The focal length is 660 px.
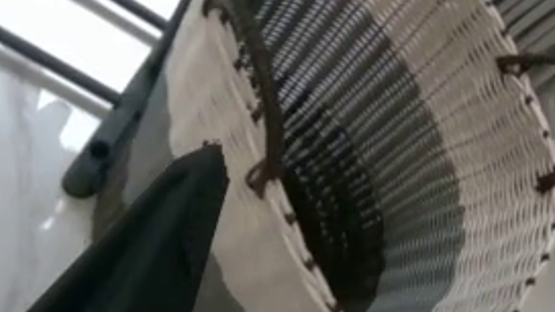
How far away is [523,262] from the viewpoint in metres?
0.57

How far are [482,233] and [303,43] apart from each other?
319 millimetres

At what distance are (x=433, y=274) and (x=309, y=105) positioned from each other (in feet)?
0.90

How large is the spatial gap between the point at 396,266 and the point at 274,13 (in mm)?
330

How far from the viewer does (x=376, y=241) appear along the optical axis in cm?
82.3

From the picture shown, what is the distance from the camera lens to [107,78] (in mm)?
917

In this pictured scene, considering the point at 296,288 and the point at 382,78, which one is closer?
the point at 296,288

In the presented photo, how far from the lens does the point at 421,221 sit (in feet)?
2.50

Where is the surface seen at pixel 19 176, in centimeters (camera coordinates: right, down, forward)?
(-28.3, 2.4, 82.4)

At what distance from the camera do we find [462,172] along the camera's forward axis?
2.330 ft

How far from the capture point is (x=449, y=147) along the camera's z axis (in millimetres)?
722

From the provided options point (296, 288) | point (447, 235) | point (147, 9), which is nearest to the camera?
point (296, 288)

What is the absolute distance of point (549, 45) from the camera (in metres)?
1.16

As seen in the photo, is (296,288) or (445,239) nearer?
(296,288)

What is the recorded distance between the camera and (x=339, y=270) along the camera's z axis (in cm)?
84.7

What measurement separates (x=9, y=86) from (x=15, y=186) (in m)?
0.13

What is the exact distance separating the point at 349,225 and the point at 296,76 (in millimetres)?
200

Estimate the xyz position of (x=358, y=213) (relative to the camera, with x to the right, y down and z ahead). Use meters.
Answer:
(0.105, 0.073, 0.847)

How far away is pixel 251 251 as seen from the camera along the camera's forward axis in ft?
1.67

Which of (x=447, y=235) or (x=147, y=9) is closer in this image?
(x=447, y=235)

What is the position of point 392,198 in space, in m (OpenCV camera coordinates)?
(0.143, 0.053, 0.805)

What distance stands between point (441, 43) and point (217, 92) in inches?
12.44

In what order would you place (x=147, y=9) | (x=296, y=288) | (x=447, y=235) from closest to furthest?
(x=296, y=288) < (x=447, y=235) < (x=147, y=9)
